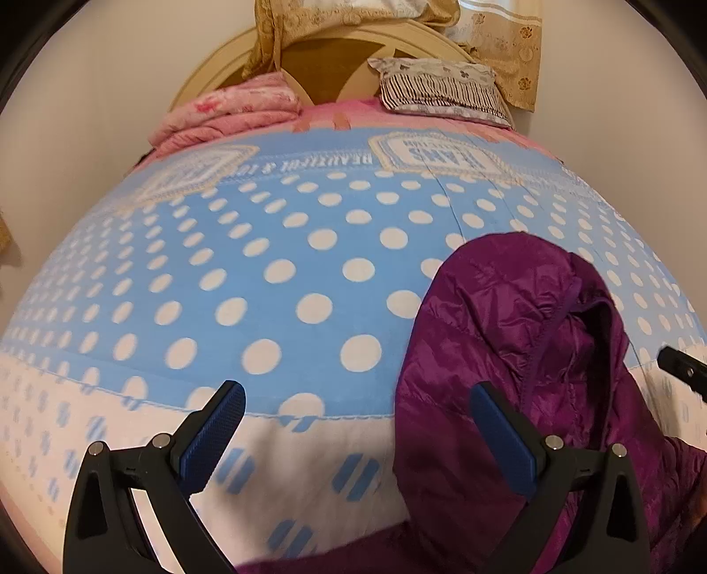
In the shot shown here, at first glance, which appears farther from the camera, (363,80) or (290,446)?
(363,80)

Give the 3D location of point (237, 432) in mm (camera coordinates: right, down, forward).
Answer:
(-77, 83, 151)

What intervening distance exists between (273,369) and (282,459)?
6.5 centimetres

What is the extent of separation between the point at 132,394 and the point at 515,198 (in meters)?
0.552

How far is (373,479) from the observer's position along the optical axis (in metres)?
0.135

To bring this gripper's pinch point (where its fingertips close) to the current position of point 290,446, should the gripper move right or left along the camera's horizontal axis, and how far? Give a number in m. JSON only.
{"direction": "left", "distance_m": 0.040}

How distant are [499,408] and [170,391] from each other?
8.36 inches

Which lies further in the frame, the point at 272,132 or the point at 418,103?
the point at 418,103

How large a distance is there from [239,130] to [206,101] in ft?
0.663

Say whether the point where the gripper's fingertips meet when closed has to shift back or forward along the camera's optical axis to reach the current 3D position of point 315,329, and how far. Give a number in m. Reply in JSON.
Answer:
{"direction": "forward", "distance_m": 0.077}

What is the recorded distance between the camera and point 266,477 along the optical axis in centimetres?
13.3

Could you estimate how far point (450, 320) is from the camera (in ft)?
0.525

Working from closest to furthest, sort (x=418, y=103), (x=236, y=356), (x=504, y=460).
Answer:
(x=504, y=460) → (x=236, y=356) → (x=418, y=103)

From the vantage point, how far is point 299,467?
13.9 cm

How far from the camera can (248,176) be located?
0.422m

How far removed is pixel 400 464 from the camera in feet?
0.402

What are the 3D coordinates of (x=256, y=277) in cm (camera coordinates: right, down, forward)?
(-9.5, -2.5, 24.6)

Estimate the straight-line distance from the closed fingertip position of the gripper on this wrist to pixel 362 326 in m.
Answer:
0.080

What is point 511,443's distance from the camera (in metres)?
0.066

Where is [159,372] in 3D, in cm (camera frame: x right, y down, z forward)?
(-16.1, 5.6, 17.6)

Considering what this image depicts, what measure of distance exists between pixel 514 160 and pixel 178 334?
0.747 metres

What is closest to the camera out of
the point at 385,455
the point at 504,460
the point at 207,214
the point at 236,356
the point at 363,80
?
the point at 504,460

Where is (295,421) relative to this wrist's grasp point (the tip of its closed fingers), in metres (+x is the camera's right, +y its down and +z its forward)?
(-0.038, 0.040, 0.028)

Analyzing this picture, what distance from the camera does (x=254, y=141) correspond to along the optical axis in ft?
1.963

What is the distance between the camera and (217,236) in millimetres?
298

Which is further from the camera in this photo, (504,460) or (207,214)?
(207,214)

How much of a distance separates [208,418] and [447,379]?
11.9 centimetres
